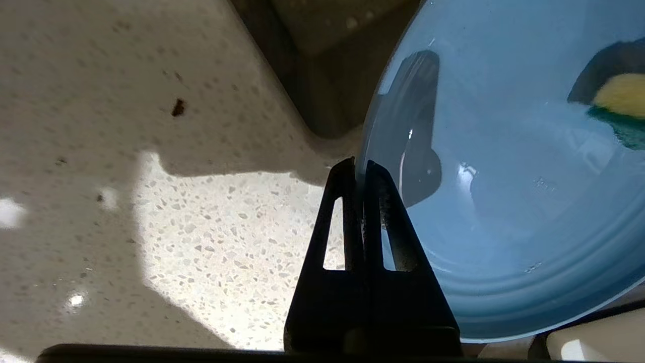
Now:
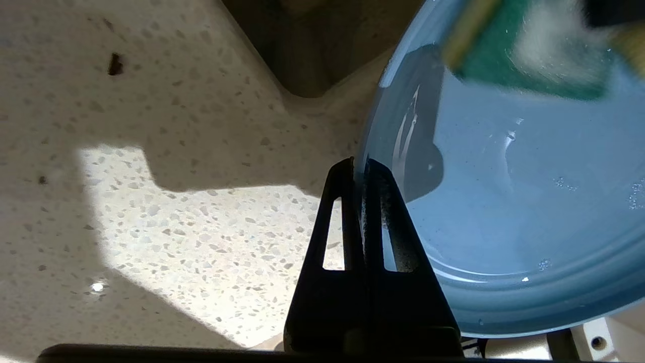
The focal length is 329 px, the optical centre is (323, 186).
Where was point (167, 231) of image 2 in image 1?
[199, 247]
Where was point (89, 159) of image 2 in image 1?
[143, 182]
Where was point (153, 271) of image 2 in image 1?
[180, 283]
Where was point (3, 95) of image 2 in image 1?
[84, 127]
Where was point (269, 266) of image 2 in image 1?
[284, 283]
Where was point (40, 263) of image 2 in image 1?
[82, 271]
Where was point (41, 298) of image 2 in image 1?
[76, 303]
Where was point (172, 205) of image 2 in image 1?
[206, 225]
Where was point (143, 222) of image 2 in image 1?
[179, 238]
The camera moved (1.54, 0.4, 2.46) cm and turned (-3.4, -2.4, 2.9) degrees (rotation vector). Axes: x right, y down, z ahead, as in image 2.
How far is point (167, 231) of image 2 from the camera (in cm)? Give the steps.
In image 1: (199, 247)
Lens distortion: small
With the camera's turn undone = (199, 247) rotated by (3.4, 2.4, -2.9) degrees = (218, 232)
Disparity in x = 218 - 167 = 51 px
Pixels from centre = 218 - 323 = -105 px
Depth = (focal length · move right - pixels from centre · move ahead) / disparity = (329 · 1.54 - (-105) · 2.46) / 51 = (506.66 - (-258.3)) / 51 = 764.96 / 51 = 15.0 cm
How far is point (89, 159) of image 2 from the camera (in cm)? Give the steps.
In image 1: (143, 182)
Lens distortion: small
With the camera's turn undone = (143, 182) rotated by (3.4, 2.4, -2.9) degrees = (160, 171)
Disparity in x = 160 - 89 = 71 px
Pixels from centre = 160 - 323 = -163 px
Depth = (focal length · move right - pixels from centre · move ahead) / disparity = (329 · 1.54 - (-163) · 2.46) / 71 = (506.66 - (-400.98)) / 71 = 907.64 / 71 = 12.8 cm
